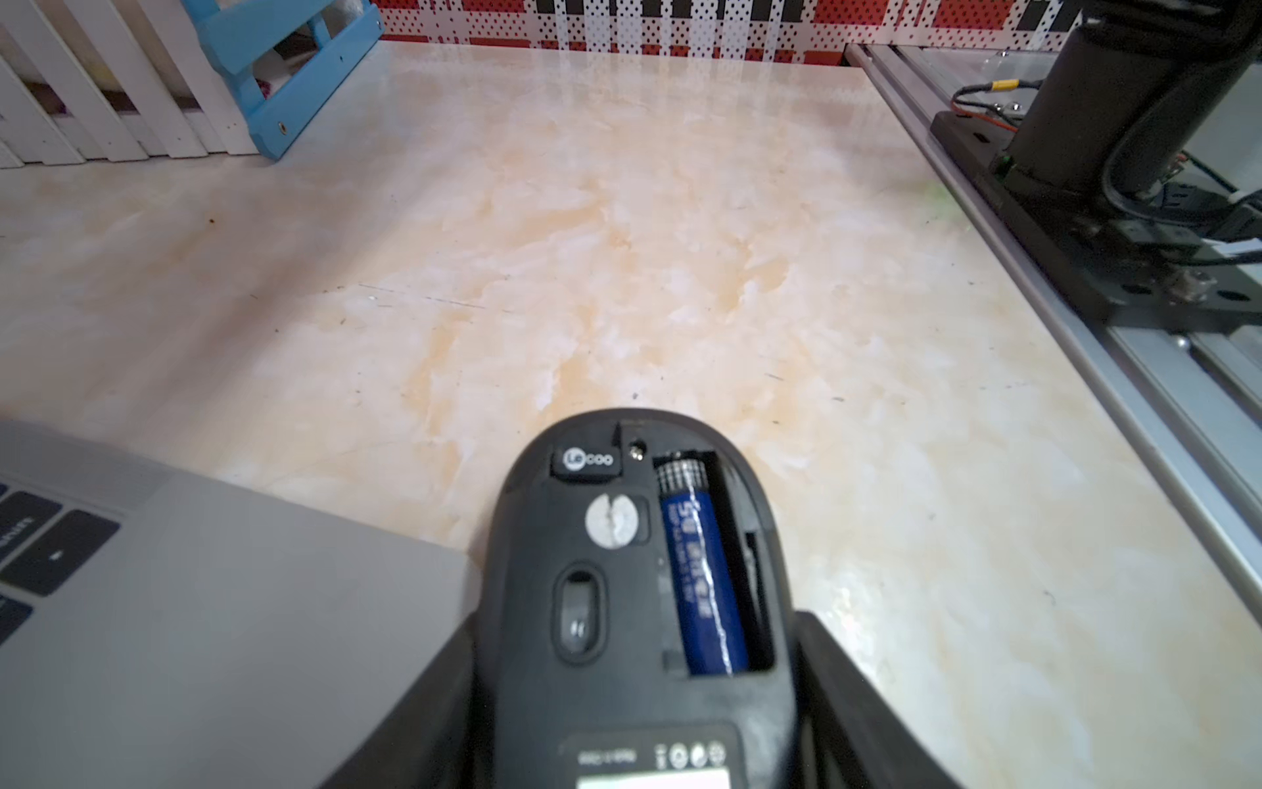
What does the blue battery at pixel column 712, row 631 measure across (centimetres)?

Around 1.0 cm

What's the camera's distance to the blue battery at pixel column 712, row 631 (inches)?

Around 3.0 in

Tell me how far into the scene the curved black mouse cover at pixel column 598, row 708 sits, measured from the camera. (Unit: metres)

Around 0.069 m

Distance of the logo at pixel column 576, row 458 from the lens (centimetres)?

Around 9.2 cm

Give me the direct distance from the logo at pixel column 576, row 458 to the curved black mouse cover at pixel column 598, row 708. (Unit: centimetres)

Around 4.1 cm

